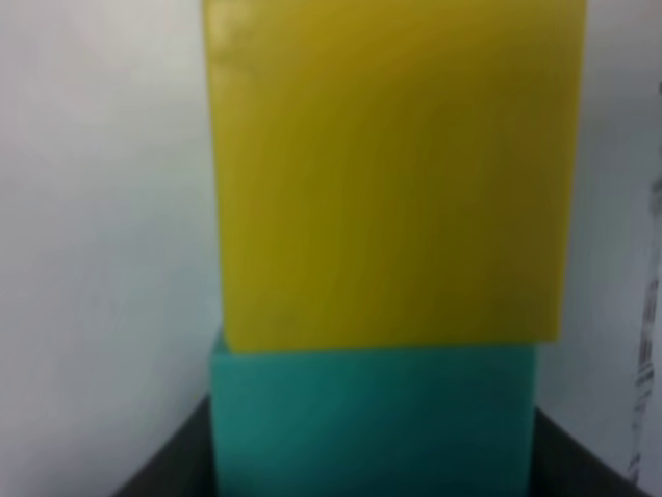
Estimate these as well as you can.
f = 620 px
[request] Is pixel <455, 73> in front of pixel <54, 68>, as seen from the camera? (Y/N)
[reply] Y.
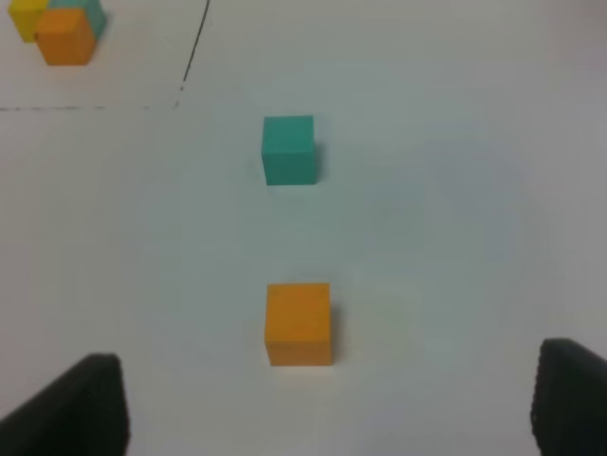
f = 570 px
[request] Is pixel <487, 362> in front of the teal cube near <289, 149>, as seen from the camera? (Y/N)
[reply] Y.
